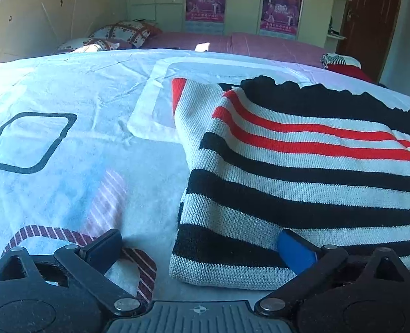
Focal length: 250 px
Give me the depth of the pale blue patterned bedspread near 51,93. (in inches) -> 12.5 in.
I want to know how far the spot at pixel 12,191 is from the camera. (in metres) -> 0.177 m.
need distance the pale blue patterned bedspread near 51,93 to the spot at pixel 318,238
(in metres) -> 0.387 m.
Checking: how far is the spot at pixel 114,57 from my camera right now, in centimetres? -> 42.2 cm.
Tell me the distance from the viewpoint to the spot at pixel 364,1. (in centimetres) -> 216.0 cm.
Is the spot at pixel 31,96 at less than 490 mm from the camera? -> Yes.
